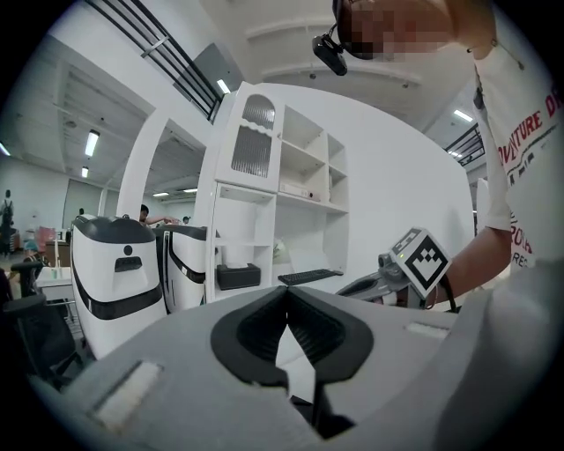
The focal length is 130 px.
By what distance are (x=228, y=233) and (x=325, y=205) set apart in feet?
3.52

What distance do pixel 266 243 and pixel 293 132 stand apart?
90.0cm

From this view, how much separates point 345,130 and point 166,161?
3612 millimetres

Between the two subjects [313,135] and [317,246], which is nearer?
[313,135]

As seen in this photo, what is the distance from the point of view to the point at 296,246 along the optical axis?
120.3cm

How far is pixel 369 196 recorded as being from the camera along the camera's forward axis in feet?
3.22

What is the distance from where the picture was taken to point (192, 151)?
2101 millimetres

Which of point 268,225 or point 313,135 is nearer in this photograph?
point 268,225

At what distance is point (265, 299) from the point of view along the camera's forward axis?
8.7cm

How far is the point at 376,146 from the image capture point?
100.6 cm

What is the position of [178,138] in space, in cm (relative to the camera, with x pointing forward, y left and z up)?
(148.6, 157.9, 128.2)

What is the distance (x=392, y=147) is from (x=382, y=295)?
1.44 meters

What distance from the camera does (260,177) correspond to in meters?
0.60

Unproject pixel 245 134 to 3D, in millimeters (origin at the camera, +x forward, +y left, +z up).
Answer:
(555, 182, 430)

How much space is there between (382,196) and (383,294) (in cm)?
108.6

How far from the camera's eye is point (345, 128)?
1.17m

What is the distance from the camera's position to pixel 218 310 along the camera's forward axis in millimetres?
68

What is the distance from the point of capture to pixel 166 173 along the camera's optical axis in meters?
2.93

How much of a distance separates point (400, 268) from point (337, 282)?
2.571ft

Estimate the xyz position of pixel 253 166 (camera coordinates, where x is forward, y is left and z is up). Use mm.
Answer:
(580, 139, 263)

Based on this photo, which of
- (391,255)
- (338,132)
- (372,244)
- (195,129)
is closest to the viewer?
(391,255)

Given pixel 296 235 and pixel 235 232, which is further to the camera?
pixel 235 232

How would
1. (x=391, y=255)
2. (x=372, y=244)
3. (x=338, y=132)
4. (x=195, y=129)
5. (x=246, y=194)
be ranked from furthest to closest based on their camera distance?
(x=195, y=129) → (x=338, y=132) → (x=372, y=244) → (x=246, y=194) → (x=391, y=255)
